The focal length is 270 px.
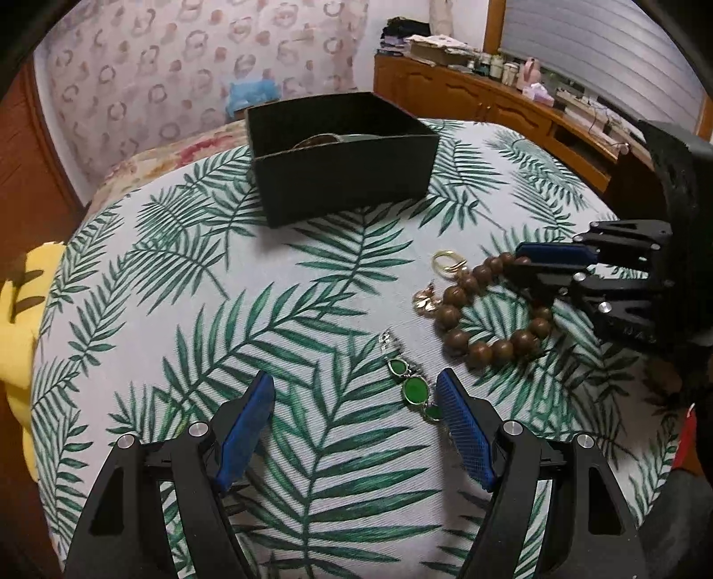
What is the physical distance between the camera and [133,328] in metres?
0.135

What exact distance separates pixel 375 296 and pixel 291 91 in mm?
2095

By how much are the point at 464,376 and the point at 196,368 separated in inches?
5.50

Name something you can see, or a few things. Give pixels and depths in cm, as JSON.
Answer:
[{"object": "desk", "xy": [178, 312], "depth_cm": 14.3}]

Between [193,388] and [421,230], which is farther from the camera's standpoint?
[421,230]

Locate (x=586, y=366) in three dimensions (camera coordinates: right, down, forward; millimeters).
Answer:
(150, 41, 128)

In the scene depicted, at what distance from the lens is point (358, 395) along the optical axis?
0.123 metres

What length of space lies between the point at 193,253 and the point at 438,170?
0.737 feet

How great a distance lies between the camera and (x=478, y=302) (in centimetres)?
15.2

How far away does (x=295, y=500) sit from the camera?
0.310 feet

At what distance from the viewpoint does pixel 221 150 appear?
85.1cm

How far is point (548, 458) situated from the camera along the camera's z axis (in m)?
0.060

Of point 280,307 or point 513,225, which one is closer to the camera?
point 280,307

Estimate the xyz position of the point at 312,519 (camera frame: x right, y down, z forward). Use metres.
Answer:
(-0.019, 0.093, 0.090)

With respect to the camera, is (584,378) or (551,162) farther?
(551,162)

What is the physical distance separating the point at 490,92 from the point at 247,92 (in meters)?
1.519

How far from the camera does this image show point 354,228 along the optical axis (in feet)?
0.597

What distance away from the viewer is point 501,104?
95.2 centimetres
